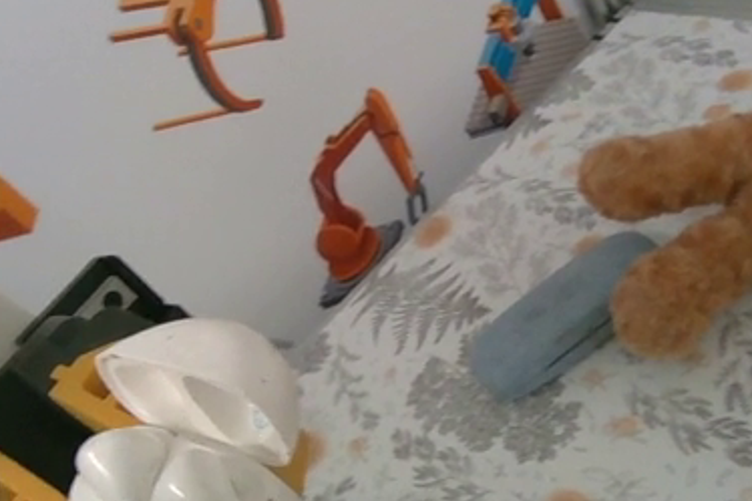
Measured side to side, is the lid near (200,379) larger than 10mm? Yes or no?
yes
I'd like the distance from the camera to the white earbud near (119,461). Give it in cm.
13.5cm
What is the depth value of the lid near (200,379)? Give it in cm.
13.3cm
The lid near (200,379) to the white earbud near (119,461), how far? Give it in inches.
0.8in
